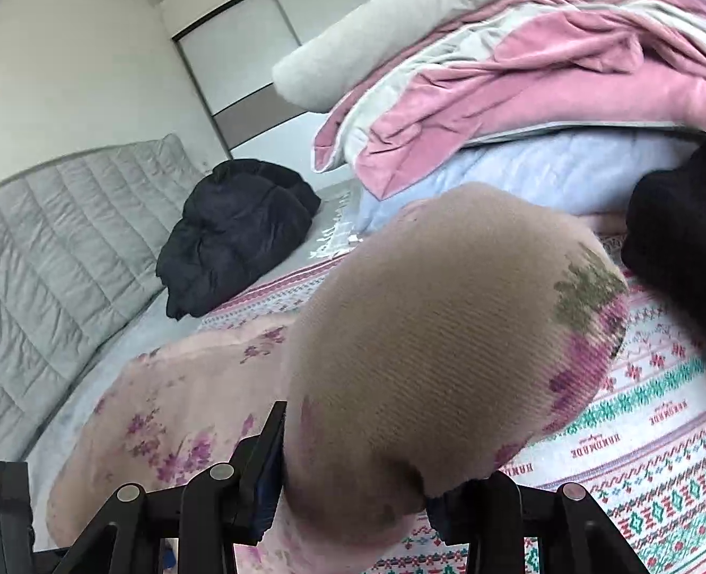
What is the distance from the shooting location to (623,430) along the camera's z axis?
0.123 meters

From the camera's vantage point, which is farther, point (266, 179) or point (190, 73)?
point (190, 73)

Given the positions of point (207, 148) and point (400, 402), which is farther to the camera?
point (207, 148)

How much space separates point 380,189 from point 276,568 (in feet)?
1.204

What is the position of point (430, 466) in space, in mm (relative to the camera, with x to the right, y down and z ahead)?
(17, 37, 60)

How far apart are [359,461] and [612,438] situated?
0.159 m

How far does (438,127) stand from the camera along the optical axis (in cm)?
31.2

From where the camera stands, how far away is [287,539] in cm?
9.2

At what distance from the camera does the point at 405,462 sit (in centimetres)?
6.3

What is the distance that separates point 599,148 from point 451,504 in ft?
1.181

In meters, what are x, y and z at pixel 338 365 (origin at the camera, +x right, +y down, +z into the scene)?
(-0.003, 0.018, 0.072)

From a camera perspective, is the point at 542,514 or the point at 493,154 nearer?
the point at 542,514

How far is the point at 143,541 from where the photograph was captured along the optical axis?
45mm

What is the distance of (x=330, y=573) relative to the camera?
0.091 metres

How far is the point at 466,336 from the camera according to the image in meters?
0.058

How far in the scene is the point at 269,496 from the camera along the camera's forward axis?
7.1cm

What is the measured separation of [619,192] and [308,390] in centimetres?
35.5

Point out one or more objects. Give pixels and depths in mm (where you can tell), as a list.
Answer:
- plain white wall [48,69]
- sliding wardrobe door [243,53]: 1701 mm
- black jacket [239,233]: 606 mm
- grey quilted headboard [32,249]
- white pillow [403,26]
